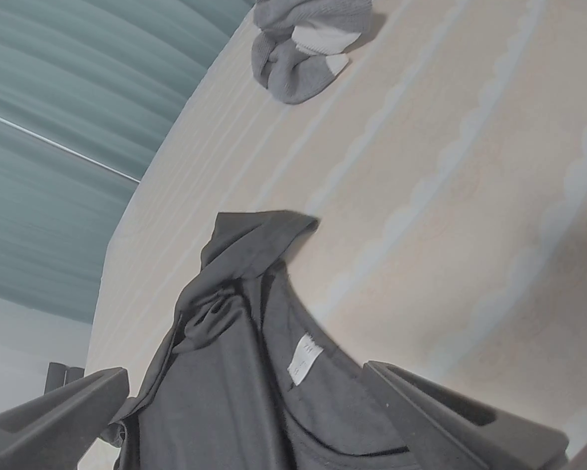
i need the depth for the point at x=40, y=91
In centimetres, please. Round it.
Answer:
83 centimetres.
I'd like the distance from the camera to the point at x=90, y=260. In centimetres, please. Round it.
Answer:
154 centimetres.
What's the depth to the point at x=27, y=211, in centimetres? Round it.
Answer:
111 centimetres.
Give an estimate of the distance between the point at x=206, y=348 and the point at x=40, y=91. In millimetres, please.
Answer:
1600 millimetres.
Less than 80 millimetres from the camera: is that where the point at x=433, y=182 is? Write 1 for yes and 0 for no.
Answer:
0
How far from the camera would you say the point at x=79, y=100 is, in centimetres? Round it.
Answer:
97 centimetres.
